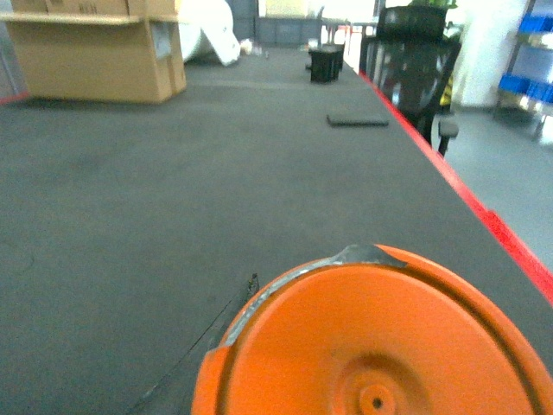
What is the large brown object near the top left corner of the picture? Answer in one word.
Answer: Box
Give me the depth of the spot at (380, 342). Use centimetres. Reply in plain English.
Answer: It's about 7.8 cm away.
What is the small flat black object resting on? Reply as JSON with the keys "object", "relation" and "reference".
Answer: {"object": "small flat black object", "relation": "on", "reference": "table"}
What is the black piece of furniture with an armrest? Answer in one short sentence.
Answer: It is an office chair.
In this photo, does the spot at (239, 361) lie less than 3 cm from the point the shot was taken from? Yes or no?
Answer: no
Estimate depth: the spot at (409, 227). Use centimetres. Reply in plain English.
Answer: It's roughly 54.0 cm from the lens.
